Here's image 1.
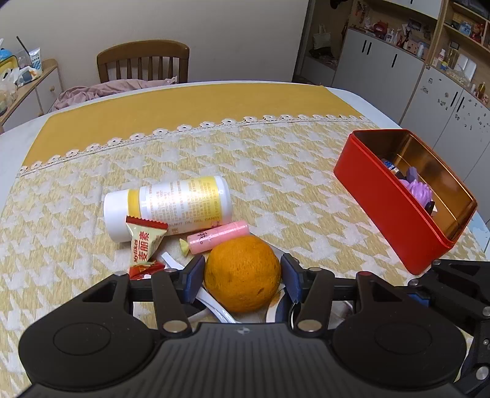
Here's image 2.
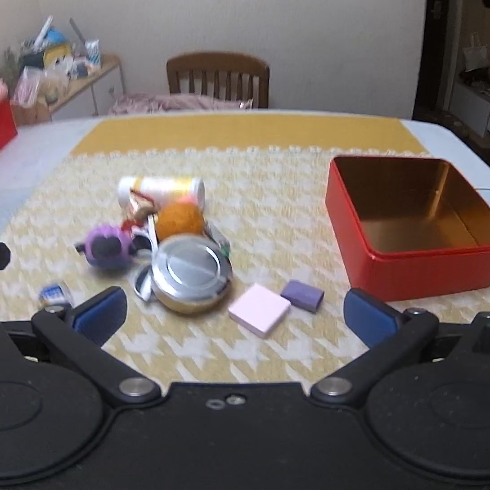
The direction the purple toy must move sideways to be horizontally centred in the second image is right.
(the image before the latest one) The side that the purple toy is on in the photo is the right.
